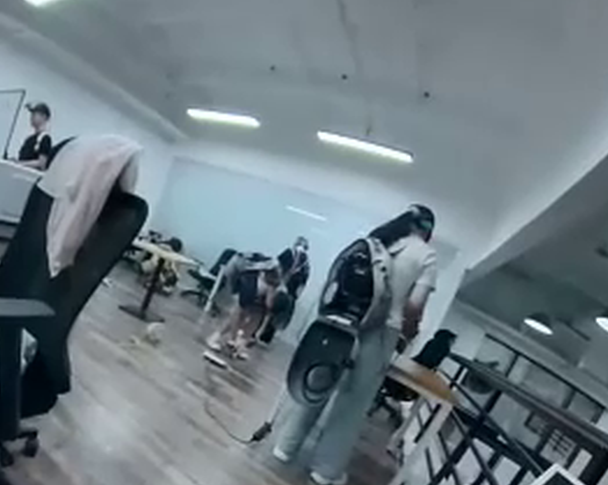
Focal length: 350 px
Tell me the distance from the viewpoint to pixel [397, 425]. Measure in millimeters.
3767
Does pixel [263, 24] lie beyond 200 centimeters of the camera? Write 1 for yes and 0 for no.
1
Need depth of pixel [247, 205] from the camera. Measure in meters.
6.069
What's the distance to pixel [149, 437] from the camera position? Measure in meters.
1.383
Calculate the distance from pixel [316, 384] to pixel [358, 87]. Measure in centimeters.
450.5
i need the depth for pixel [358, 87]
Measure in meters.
5.170
